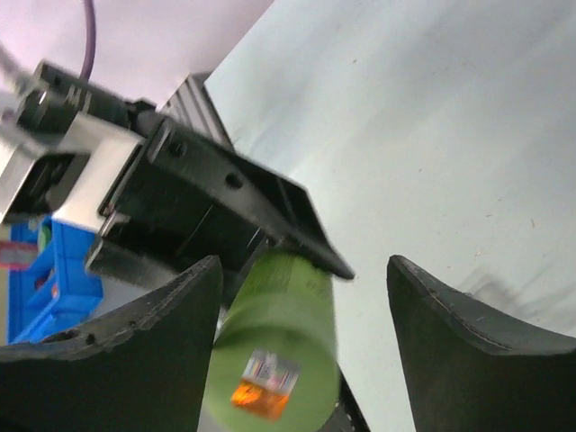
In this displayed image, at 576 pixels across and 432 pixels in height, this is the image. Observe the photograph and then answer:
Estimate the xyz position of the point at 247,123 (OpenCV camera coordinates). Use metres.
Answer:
(-0.065, -0.147, 0.620)

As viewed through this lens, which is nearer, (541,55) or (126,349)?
(126,349)

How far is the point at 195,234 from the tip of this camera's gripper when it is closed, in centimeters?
11.2

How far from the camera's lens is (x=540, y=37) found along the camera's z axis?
0.37m

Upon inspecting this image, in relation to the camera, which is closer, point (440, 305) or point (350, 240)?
point (440, 305)

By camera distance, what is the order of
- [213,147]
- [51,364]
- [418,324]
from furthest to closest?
[213,147] > [418,324] > [51,364]

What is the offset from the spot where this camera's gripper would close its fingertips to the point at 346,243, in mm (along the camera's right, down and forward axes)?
(62, 15, 304)

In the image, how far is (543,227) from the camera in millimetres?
331

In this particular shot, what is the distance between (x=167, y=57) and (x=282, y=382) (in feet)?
2.36

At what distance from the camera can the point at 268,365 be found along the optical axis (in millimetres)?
130

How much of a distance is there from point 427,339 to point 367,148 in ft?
1.28

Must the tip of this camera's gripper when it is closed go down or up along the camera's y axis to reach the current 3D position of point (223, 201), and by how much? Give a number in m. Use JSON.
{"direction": "up", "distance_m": 0.026}

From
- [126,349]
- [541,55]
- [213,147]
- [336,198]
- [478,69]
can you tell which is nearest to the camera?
[126,349]

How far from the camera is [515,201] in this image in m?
0.35

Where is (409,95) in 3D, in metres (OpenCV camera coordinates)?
(0.144, -0.142, 0.450)

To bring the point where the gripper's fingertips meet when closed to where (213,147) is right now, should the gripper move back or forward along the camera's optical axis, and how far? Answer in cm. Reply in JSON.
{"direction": "forward", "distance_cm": 5.8}

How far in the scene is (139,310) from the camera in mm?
93

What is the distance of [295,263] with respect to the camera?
0.639 feet

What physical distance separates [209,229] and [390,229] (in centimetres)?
24.1

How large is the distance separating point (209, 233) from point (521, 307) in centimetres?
27.5

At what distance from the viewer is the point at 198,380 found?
0.12m

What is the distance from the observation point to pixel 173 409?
96 mm

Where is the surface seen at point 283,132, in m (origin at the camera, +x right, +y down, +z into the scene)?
(-0.007, -0.121, 0.565)

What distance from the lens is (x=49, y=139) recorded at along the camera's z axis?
0.596 ft

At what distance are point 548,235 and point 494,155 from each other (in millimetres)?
93

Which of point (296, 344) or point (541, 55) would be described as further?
point (541, 55)

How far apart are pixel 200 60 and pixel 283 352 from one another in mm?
726
